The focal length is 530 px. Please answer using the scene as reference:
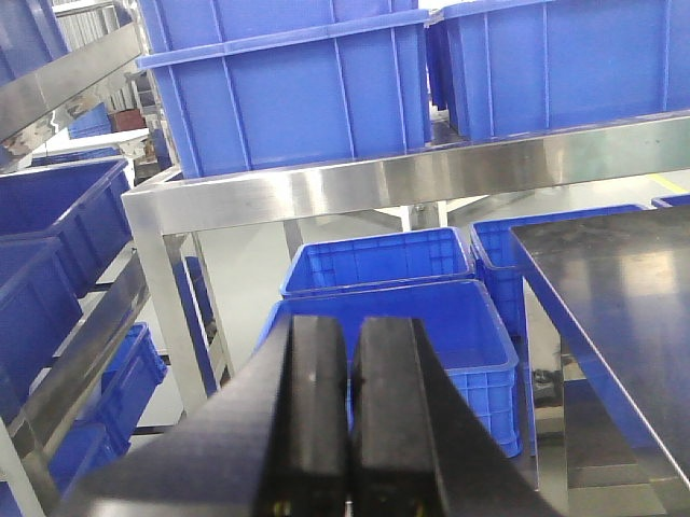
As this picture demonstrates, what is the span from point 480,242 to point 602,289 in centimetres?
75.6

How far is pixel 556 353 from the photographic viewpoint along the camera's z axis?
0.663 m

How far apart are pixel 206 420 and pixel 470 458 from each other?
38 millimetres

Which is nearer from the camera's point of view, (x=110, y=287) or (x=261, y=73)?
(x=261, y=73)

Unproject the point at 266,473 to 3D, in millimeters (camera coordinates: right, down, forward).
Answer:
(-8, 30, 67)

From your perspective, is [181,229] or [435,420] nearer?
[435,420]

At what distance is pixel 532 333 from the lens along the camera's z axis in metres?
0.648

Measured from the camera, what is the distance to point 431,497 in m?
0.072

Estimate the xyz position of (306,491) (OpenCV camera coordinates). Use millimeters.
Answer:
(-4, 38, 79)

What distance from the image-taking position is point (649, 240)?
21.24 inches

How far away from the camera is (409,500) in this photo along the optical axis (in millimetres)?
76

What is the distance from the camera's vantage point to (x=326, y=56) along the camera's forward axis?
629 millimetres

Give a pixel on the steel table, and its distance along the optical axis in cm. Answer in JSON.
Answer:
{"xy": [615, 292], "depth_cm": 45.6}

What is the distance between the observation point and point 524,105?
0.647 meters

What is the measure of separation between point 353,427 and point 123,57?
1084mm

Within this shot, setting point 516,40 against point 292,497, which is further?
point 516,40

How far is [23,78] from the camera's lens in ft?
2.566

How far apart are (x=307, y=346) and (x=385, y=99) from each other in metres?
0.570
